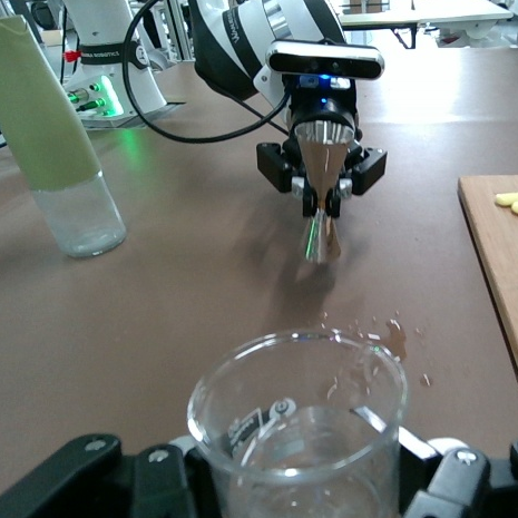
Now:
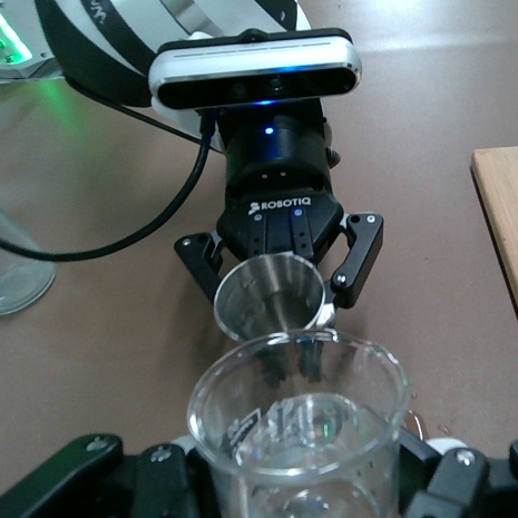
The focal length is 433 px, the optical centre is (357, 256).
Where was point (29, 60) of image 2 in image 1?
[120, 115]
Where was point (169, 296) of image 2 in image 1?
[213, 252]
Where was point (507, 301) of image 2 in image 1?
[476, 264]
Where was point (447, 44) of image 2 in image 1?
[448, 120]
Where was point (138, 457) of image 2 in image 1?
on the gripper
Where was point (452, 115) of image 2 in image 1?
[447, 160]
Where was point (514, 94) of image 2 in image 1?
[496, 150]
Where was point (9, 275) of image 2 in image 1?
[97, 225]
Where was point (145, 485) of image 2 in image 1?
on the gripper
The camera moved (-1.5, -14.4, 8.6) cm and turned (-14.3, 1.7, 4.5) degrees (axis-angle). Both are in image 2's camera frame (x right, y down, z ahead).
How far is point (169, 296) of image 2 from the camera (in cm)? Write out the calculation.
Match in image 1: (213, 252)
Lens distortion: small
Without the rotation = (213, 252) rotated by (14.3, -1.7, -4.5) degrees = (190, 153)
Disparity in y = 153 - 296 = -143 px
Pixels from centre = 153 - 256 = -103 px
Depth = (focal length × move down - pixels from centre × move ahead) / disparity = (433 × (-14.4) - (-103) × 8.6) / (-143) = (-6235.2 - (-885.8)) / (-143) = -5349.4 / (-143) = 37.4 cm
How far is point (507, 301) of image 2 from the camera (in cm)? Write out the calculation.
Match in image 1: (476, 264)
Lens distortion: small
Without the rotation = (476, 264) rotated by (14.3, -1.7, -4.5) degrees = (461, 145)
Disparity in y = 145 - 301 = -156 px
Pixels from centre = 145 - 256 = -111 px
Depth = (focal length × move down - pixels from centre × move ahead) / disparity = (433 × (-14.4) - (-111) × 8.6) / (-156) = (-6235.2 - (-954.6)) / (-156) = -5280.6 / (-156) = 33.9 cm
